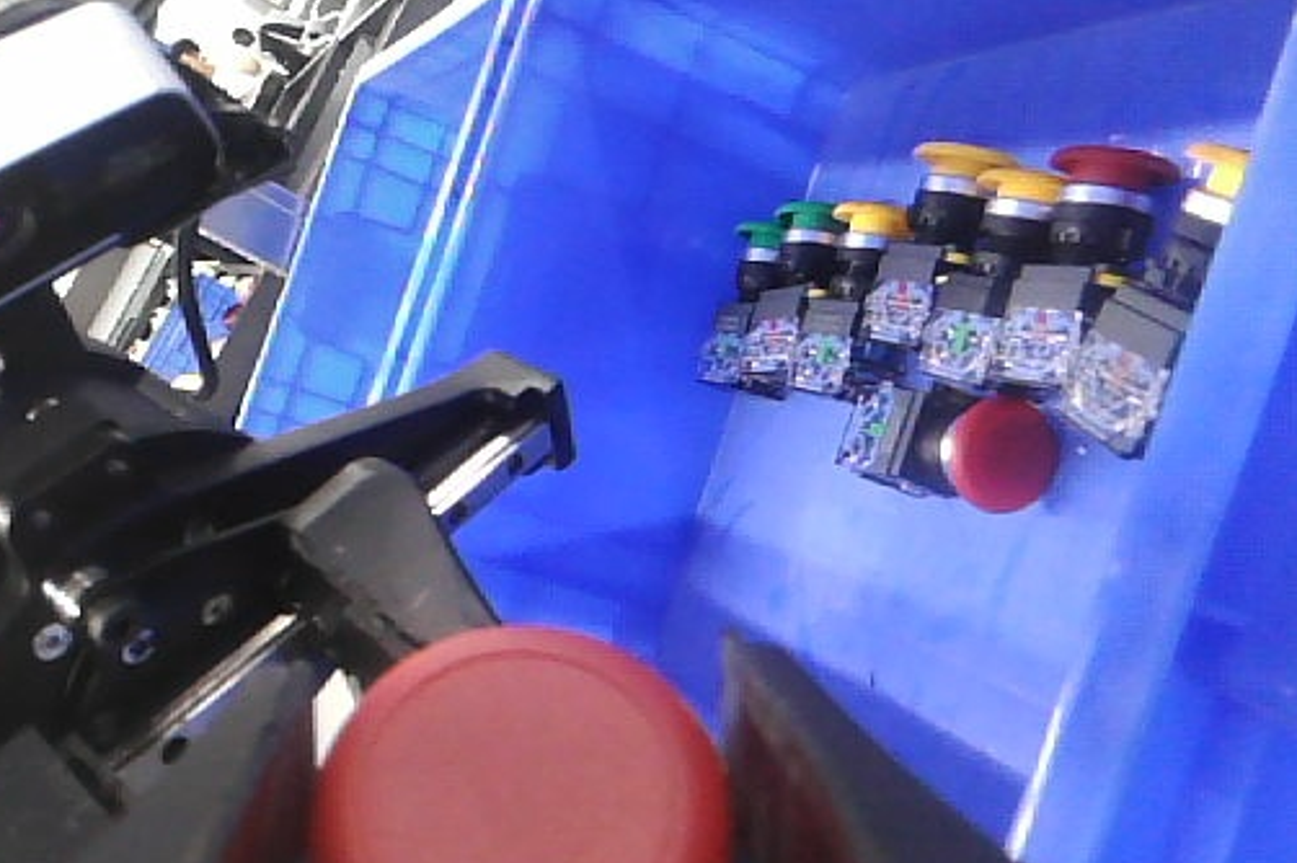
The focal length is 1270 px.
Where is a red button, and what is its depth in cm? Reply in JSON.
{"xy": [1089, 164], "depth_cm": 39.5}
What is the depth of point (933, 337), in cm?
44.8
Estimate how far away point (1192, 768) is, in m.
0.180
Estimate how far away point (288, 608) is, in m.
0.190
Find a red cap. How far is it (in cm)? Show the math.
Location: (998, 445)
Edge pixels: (962, 414), (1042, 495)
Size in the image = sqrt((1042 - 962)^2 + (495 - 414)^2) = 114 px
Actual size: about 3.6 cm
Depth = focal length * actual size / size in the image = 1270 * 3.6 / 114 = 40.1 cm
